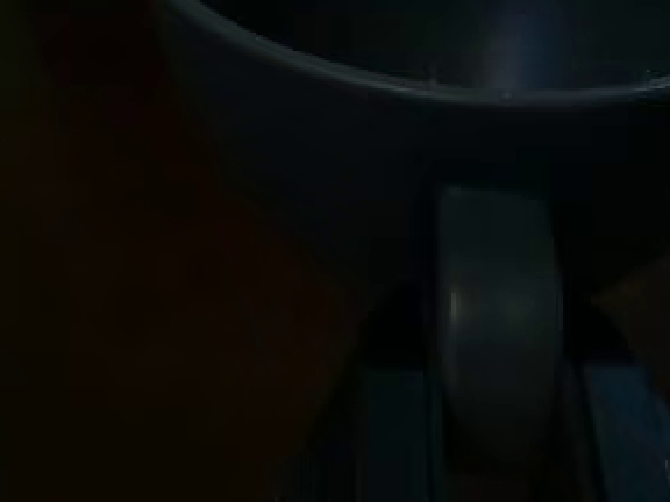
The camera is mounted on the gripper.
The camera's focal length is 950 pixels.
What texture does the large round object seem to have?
smooth, slightly shiny
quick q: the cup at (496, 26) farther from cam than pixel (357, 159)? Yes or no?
yes
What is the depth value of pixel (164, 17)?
4.5 inches
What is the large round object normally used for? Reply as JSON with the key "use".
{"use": "holding drinks"}
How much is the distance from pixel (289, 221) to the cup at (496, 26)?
3.5 inches
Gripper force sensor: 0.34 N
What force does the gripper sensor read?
0.34 N
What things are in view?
A cup with a handle, parts of a gripper at the bottom, and a dark reddish-brown surface.
